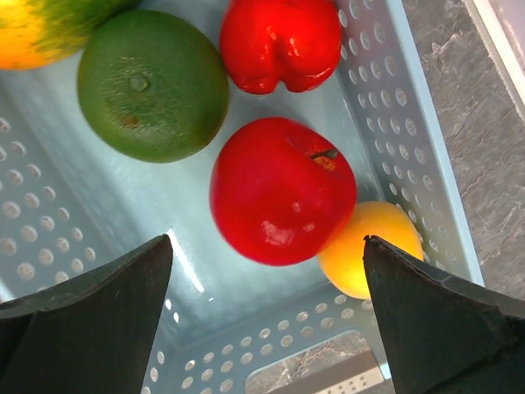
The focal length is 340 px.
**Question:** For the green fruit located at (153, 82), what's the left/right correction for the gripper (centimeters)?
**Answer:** It comes to 5.2cm to the left.

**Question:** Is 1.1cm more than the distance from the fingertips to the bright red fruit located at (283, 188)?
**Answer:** No

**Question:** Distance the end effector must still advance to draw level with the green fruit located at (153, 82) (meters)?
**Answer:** Approximately 0.060m.

